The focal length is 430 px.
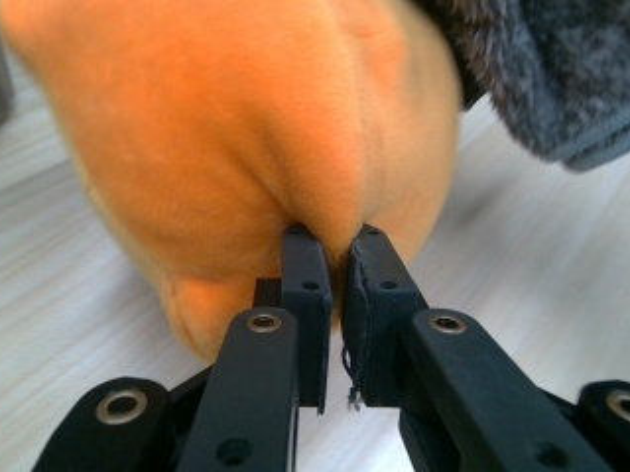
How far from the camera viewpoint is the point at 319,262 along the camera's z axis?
3.48 inches

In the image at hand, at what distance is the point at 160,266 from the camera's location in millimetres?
126

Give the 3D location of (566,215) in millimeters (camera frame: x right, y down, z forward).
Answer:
(142, -12, 248)

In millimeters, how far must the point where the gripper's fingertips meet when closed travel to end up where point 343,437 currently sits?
75

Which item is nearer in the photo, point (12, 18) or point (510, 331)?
point (12, 18)

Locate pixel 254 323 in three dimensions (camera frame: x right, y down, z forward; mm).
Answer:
(-10, 15, 73)

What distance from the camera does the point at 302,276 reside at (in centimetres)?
8.3

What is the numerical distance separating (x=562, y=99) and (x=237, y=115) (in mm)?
105

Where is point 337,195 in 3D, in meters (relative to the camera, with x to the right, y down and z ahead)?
(0.005, -0.008, 0.090)

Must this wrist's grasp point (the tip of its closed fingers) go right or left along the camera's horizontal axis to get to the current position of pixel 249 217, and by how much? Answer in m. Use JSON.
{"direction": "left", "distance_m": 0.019}

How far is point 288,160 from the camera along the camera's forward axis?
9.7 centimetres

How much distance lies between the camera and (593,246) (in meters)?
0.238

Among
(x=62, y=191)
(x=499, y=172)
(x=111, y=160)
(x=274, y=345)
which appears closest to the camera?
(x=274, y=345)

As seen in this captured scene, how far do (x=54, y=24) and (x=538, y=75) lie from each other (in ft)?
0.446

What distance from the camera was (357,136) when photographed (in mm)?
105

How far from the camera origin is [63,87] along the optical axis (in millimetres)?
92

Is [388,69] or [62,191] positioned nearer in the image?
[388,69]

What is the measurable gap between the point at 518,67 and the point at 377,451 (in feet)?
0.448

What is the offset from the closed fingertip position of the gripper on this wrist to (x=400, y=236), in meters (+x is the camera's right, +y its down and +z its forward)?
(0.022, -0.007, 0.019)

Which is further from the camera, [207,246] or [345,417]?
[345,417]

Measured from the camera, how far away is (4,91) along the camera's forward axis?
0.190m

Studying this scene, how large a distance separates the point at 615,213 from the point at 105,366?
11.04 inches

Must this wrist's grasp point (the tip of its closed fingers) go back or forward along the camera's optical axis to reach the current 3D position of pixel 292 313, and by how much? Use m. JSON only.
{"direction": "back", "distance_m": 0.036}

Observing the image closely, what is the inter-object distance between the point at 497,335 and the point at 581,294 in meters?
0.059

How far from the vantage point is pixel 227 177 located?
11.3 cm

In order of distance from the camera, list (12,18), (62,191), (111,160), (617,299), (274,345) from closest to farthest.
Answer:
(274,345) → (12,18) → (111,160) → (62,191) → (617,299)

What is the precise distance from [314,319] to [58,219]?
0.144m
